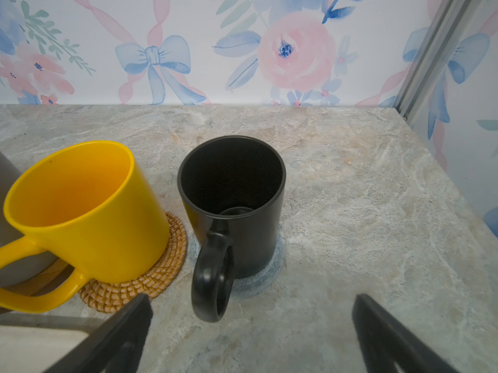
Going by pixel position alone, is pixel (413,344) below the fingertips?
Yep.
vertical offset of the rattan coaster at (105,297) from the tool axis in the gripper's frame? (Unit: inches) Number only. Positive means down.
3.4
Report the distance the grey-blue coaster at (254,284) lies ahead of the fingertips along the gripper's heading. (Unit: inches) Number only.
3.0
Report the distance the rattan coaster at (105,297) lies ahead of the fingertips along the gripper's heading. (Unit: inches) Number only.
2.7
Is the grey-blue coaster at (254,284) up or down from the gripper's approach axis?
down
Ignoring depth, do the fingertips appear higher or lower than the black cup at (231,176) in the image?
Lower.
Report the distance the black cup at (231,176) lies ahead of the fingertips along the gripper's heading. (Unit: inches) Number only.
5.1
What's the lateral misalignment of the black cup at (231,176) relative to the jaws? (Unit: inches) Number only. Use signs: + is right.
-0.7
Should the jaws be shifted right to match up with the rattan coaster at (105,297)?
Nope.
